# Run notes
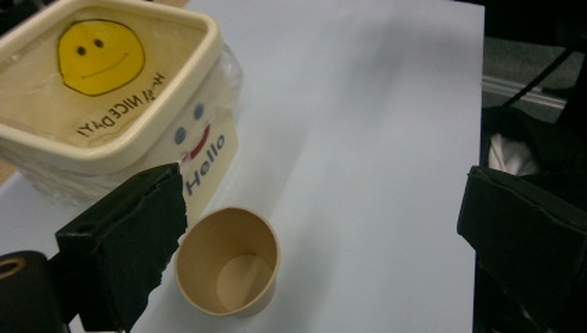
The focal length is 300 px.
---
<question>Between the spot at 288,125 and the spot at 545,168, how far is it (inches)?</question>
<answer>11.8 inches</answer>
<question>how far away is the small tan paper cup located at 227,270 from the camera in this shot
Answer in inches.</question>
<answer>10.9 inches</answer>
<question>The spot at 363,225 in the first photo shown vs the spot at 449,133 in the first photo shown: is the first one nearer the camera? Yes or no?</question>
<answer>yes</answer>
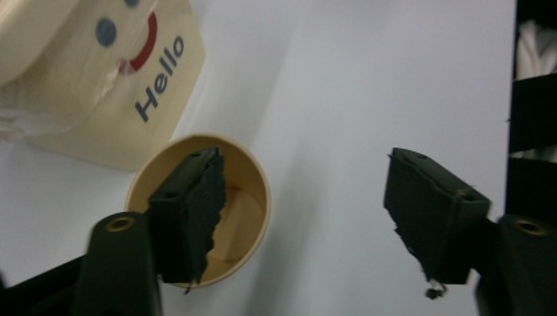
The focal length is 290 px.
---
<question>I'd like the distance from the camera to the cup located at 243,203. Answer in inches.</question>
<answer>8.6 inches</answer>
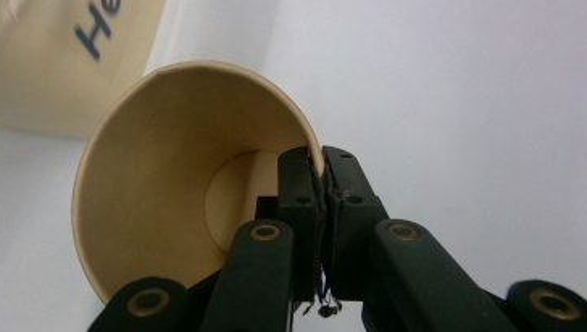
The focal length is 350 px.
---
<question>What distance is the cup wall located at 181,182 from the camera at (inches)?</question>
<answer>6.3 inches</answer>
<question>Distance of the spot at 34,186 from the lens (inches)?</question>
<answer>7.6 inches</answer>
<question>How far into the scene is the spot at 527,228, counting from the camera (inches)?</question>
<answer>7.0 inches</answer>
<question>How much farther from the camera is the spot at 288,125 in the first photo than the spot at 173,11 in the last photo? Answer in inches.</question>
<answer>6.6 inches</answer>
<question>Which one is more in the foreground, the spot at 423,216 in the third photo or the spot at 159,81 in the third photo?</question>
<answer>the spot at 159,81 in the third photo</answer>
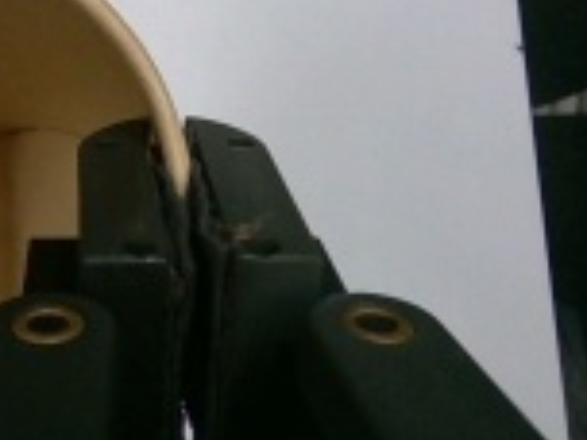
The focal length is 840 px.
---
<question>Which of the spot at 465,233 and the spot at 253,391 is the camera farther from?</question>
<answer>the spot at 465,233</answer>
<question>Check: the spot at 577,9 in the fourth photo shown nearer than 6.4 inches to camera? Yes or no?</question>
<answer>no</answer>
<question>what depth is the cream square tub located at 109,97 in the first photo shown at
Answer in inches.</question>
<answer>12.7 inches</answer>
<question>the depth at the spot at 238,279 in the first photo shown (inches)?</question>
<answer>10.8 inches</answer>
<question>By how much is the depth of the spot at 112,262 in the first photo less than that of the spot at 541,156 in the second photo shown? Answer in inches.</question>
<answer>6.9 inches</answer>
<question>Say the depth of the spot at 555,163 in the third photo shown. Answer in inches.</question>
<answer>7.2 inches</answer>
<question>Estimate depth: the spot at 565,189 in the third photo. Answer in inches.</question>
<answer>7.1 inches</answer>
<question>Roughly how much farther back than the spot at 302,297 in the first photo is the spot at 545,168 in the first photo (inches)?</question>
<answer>2.9 inches</answer>
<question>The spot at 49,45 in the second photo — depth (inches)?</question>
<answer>4.6 inches</answer>
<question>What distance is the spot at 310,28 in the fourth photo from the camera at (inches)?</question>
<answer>13.3 inches</answer>
